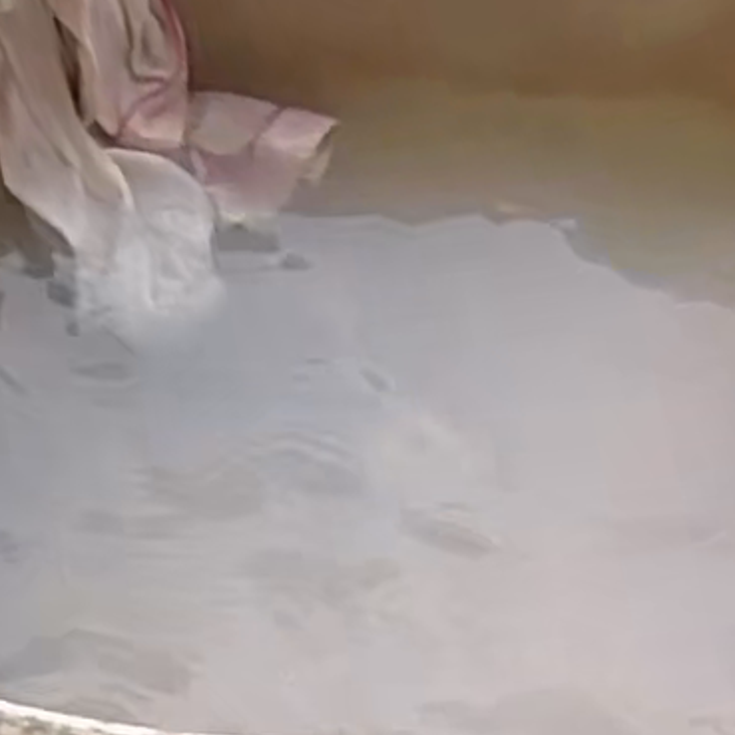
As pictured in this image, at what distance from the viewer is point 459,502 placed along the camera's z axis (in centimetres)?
61.3

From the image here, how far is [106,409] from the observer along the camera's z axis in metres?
0.624

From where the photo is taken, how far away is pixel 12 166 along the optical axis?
72.0 cm

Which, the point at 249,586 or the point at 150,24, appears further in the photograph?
the point at 150,24

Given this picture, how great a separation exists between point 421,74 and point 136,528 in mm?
328

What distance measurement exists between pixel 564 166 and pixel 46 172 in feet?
0.901

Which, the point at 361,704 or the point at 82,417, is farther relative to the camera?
the point at 82,417

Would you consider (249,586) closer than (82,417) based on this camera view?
Yes

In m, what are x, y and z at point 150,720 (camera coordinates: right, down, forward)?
(-0.086, 0.140, 0.549)

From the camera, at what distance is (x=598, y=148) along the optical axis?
0.763 m

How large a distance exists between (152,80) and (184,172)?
0.203 feet

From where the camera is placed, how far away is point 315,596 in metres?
0.566

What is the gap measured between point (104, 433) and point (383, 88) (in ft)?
0.920

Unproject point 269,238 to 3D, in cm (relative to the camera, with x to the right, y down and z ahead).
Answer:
(-5.0, -6.6, 71.7)

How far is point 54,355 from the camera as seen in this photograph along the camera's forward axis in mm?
643

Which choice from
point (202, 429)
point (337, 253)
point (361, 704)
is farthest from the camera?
point (337, 253)

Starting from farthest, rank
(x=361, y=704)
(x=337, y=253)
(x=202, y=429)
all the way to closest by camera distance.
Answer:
1. (x=337, y=253)
2. (x=202, y=429)
3. (x=361, y=704)

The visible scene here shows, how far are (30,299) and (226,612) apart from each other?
7.82 inches

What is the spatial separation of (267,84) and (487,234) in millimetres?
165

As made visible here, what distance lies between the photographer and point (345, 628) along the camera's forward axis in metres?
0.563

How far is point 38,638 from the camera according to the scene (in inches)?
21.83

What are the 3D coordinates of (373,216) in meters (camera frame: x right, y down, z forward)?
(0.003, -0.079, 0.736)

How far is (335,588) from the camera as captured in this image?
568mm
